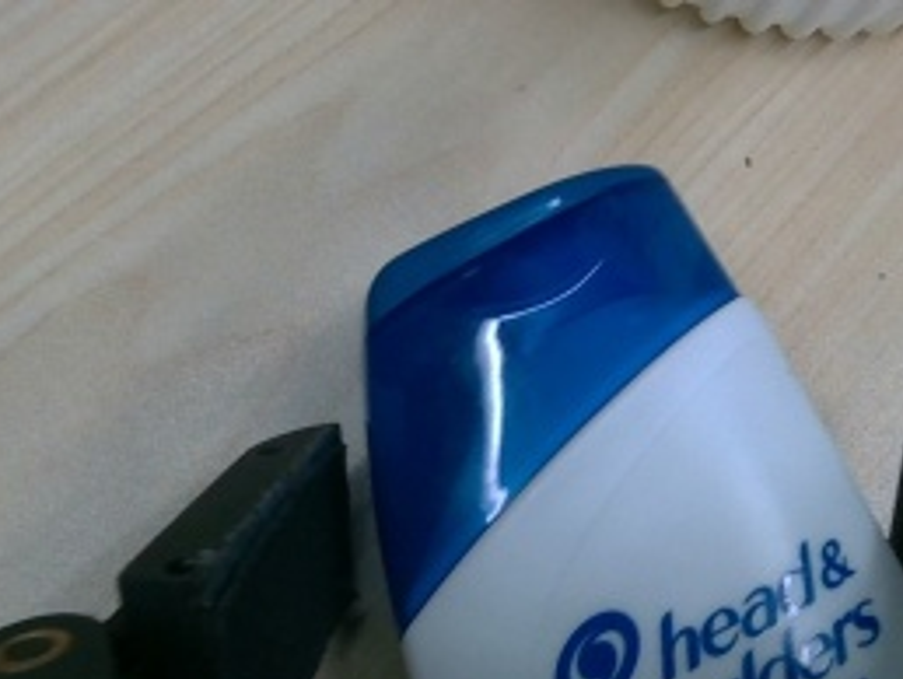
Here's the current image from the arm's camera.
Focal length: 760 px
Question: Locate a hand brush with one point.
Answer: no hand brush in view

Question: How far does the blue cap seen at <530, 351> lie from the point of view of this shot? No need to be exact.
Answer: approximately 0.08 metres

